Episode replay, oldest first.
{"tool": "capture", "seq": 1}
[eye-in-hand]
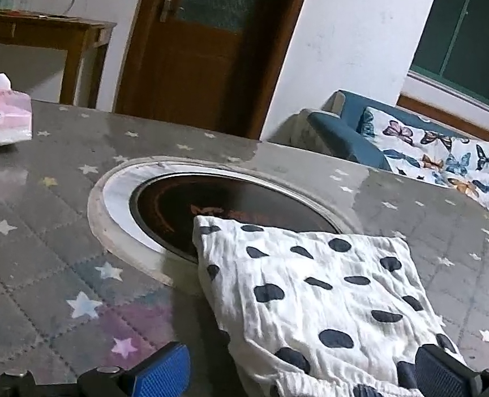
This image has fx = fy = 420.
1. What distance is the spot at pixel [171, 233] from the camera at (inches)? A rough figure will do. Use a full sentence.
From where the picture was taken, the spot at pixel [171, 233] is about 15 inches away.
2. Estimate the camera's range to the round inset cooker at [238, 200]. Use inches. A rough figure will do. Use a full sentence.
The camera sees the round inset cooker at [238, 200] at a depth of 19 inches.
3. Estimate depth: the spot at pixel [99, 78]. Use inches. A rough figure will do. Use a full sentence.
Looking through the camera, the spot at pixel [99, 78] is about 86 inches away.
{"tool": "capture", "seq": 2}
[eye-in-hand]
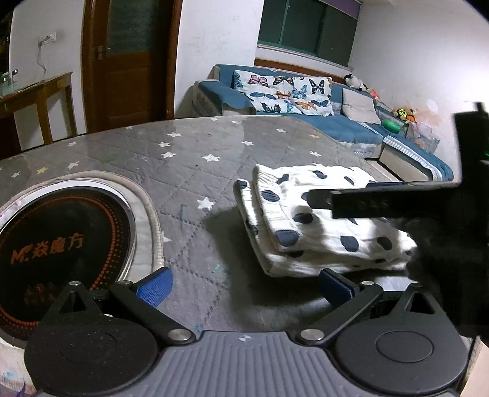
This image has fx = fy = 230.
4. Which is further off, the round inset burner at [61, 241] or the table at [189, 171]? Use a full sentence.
Seen from the camera, of the round inset burner at [61, 241] and the table at [189, 171] the further one is the table.
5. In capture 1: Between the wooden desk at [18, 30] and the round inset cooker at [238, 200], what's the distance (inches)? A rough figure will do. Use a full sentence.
Taking depth into account, the wooden desk at [18, 30] and the round inset cooker at [238, 200] are 55 inches apart.
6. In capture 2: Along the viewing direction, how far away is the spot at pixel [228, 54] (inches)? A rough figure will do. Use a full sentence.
The spot at pixel [228, 54] lies at roughly 68 inches from the camera.
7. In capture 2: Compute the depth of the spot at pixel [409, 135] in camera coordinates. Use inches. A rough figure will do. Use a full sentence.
Relative to the camera, the spot at pixel [409, 135] sits at a depth of 84 inches.
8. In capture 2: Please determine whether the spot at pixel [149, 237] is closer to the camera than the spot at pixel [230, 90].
yes
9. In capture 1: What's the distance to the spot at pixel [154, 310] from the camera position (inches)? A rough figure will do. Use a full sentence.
Looking through the camera, the spot at pixel [154, 310] is about 10 inches away.
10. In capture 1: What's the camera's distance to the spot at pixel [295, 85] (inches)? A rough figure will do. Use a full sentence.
The distance between the camera and the spot at pixel [295, 85] comes out to 93 inches.
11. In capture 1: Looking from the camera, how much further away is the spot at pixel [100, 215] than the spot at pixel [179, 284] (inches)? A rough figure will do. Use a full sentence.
From the camera, the spot at pixel [100, 215] is more distant than the spot at pixel [179, 284] by 3 inches.
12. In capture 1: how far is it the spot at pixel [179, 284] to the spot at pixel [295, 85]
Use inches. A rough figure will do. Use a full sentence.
The direct distance between the spot at pixel [179, 284] and the spot at pixel [295, 85] works out to 86 inches.
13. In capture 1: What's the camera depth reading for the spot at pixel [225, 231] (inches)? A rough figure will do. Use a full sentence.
Relative to the camera, the spot at pixel [225, 231] sits at a depth of 13 inches.
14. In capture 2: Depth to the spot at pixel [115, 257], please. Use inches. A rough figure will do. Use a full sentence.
The spot at pixel [115, 257] lies at roughly 7 inches from the camera.
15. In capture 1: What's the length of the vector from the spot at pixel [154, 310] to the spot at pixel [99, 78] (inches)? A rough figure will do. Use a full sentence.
The spot at pixel [154, 310] and the spot at pixel [99, 78] sit about 87 inches from each other.
